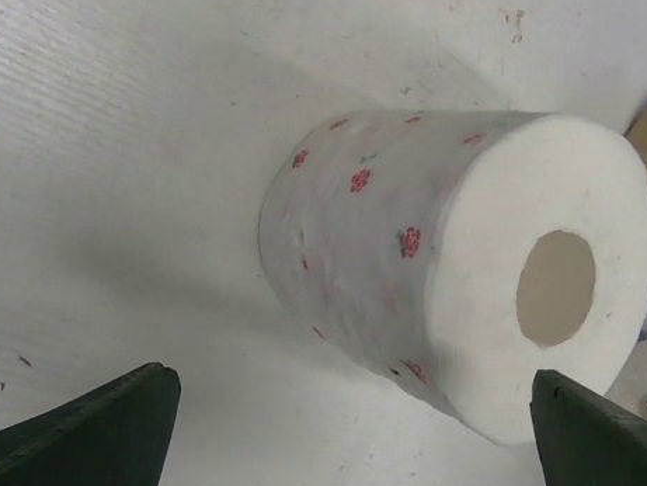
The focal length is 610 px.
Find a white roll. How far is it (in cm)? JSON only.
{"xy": [459, 224], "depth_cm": 16.8}
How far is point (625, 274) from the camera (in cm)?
21.4
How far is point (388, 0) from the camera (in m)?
0.262
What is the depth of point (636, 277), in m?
0.219
